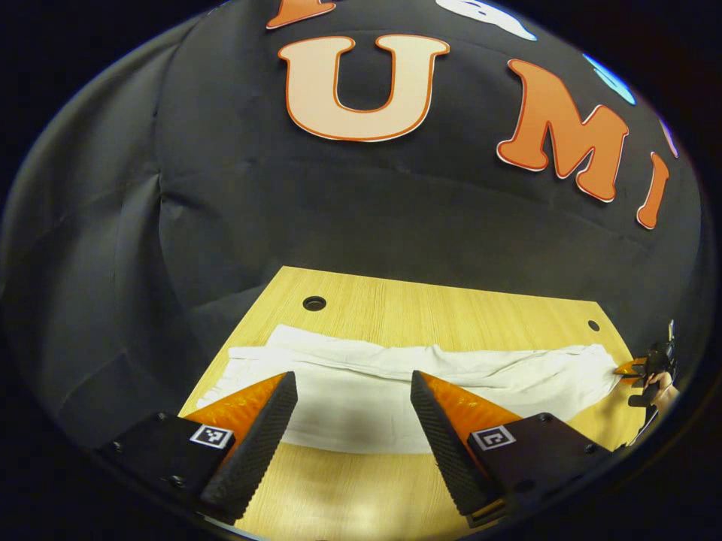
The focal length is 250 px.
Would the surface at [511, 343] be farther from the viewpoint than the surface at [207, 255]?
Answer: No
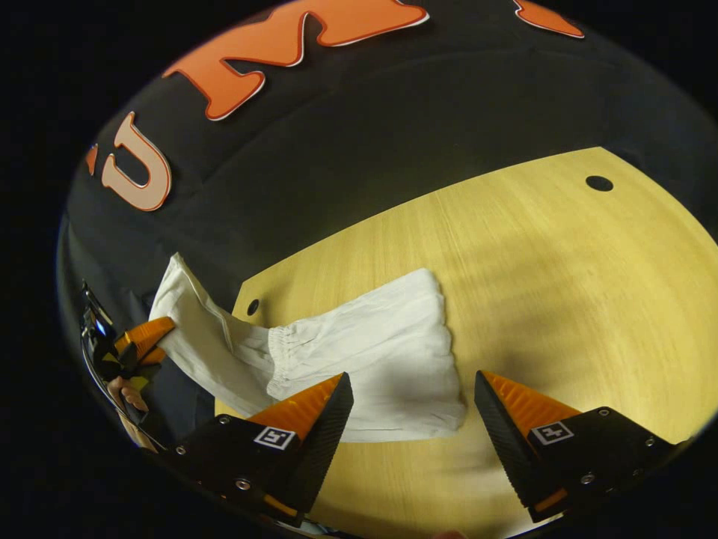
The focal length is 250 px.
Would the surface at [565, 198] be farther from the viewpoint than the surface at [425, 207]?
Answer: No
